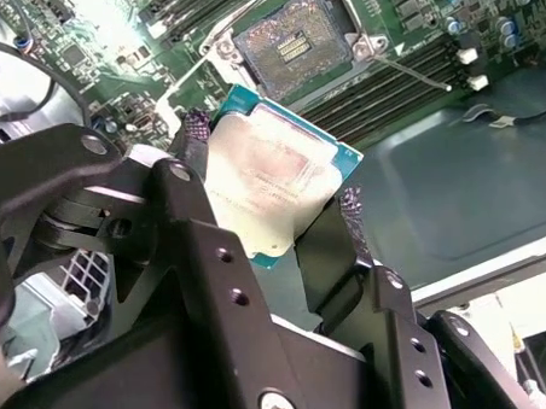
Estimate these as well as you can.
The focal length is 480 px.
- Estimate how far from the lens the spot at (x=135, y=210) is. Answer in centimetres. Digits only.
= 10.2
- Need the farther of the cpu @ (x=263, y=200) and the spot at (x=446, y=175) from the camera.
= spot at (x=446, y=175)
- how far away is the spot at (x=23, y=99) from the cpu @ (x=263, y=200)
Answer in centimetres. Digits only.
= 26.1
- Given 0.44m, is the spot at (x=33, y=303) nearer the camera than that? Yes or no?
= Yes.
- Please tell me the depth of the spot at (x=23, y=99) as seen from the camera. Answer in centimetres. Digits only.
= 32.8
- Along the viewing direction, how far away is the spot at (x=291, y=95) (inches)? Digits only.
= 12.7
